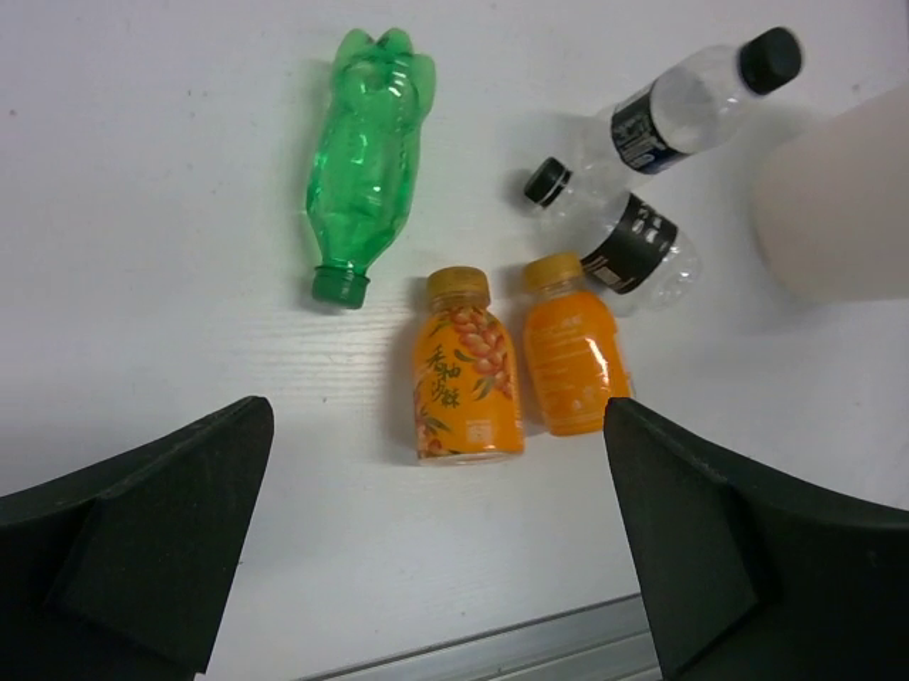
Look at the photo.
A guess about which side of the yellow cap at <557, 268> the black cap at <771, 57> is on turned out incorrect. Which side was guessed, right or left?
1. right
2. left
2. left
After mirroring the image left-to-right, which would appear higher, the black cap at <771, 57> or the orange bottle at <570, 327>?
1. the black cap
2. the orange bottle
1. the black cap
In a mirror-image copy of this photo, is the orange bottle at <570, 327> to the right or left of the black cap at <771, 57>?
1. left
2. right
2. right
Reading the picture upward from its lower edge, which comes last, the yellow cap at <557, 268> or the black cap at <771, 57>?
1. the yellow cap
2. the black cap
2. the black cap
